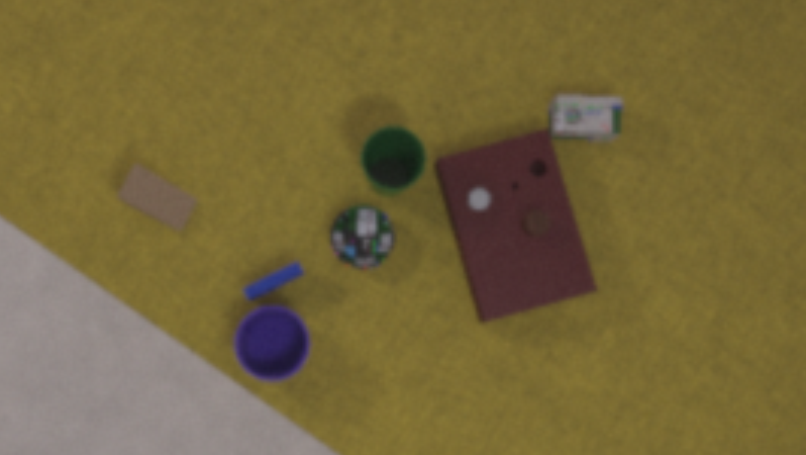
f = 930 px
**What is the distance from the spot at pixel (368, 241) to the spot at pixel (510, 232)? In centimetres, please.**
17.7

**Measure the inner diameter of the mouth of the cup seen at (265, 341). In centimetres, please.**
8.1

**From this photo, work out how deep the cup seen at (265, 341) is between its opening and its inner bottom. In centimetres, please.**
6.3

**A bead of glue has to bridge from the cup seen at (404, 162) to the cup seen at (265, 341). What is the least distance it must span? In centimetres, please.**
17.8

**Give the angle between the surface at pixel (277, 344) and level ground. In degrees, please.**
0

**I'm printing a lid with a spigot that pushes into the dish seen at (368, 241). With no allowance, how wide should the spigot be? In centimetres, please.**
7.3

